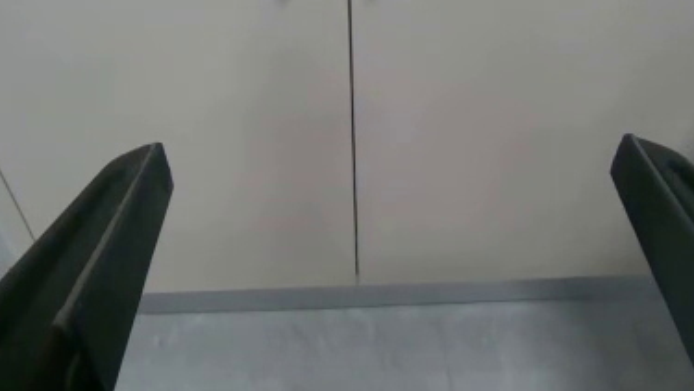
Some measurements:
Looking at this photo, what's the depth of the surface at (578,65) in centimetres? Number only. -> 60.9
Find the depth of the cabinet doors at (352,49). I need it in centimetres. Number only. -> 59.4
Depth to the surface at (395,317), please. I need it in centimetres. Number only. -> 90.3
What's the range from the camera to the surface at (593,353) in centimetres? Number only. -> 85.0
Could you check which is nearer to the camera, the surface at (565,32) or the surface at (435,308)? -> surface at (565,32)
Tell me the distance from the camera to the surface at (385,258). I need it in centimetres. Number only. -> 79.9
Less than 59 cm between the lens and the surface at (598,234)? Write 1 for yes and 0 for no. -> 0
